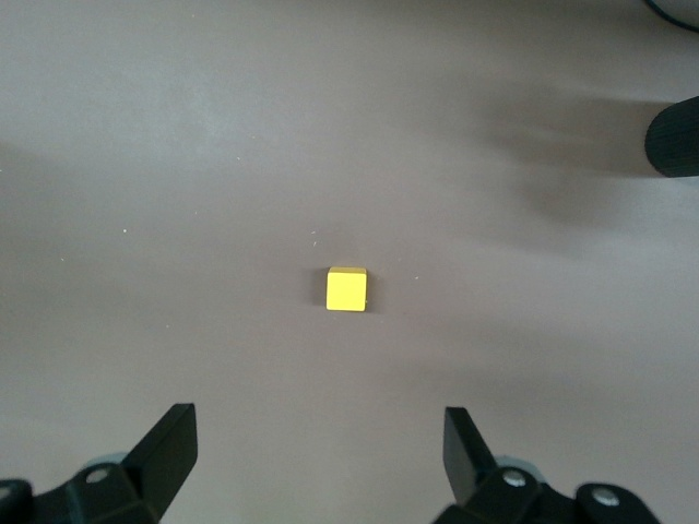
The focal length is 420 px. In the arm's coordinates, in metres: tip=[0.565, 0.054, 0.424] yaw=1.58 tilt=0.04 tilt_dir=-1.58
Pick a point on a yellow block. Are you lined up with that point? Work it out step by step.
Yellow block: pixel (345, 281)
Spot straight below the gripper: (351, 276)
Offset right in the image ≈ -0.008 m
Offset up in the image ≈ -0.005 m
Image right, in the arm's axes = (cos(yaw), sin(yaw)) = (cos(1.58), sin(1.58)) = (-0.009, 1.000)
Image up, in the arm's axes = (-sin(yaw), cos(yaw)) = (-1.000, -0.009)
Move = offset right · image right + offset up · image up = -0.008 · (-0.009, 1.000) + (-0.005) · (-1.000, -0.009) = (0.005, -0.008) m
New position = tip + move = (0.565, 0.054) + (0.005, -0.008) = (0.570, 0.046) m
Length of the move = √(0.005² + (-0.008)²) = 0.009 m
Lined up (within 0.02 m)? 0.009 < 0.02, so yes
